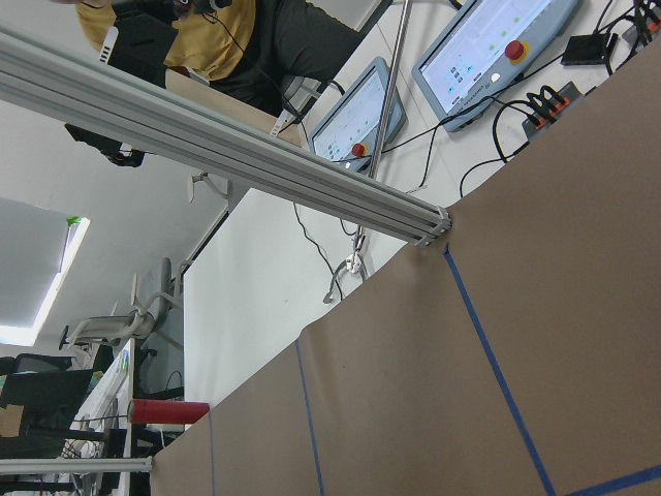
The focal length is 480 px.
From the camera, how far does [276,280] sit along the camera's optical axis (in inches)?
51.15

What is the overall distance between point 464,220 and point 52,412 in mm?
2061

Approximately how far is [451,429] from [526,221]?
0.291 meters

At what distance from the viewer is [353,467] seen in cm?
76.2

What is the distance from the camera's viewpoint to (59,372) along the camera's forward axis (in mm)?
1953

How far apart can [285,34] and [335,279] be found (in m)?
0.832

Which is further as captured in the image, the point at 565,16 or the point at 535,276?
the point at 565,16

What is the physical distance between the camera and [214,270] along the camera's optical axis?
1.647 metres

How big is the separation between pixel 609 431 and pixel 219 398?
1.130m

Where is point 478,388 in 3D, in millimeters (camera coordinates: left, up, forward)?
(-190, -183, 618)

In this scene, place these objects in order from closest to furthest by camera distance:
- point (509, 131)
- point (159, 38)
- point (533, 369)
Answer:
point (533, 369) < point (509, 131) < point (159, 38)

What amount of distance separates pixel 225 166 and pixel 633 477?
52.1cm

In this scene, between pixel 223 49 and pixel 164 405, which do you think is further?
pixel 223 49

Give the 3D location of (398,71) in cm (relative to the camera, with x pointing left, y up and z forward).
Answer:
(-13.8, 36.4, 99.5)

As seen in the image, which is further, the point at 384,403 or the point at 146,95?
the point at 384,403

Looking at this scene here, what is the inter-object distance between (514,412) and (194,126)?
488 millimetres

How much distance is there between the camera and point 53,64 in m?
0.403

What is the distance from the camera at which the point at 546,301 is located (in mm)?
572

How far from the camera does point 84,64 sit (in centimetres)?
42.5

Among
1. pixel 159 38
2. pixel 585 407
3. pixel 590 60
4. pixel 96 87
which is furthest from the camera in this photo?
pixel 159 38

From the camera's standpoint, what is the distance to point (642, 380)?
47.3 centimetres

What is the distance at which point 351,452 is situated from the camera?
77.5 centimetres

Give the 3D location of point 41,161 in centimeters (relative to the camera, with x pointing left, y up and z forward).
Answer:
(167.9, 49.1, 276.0)
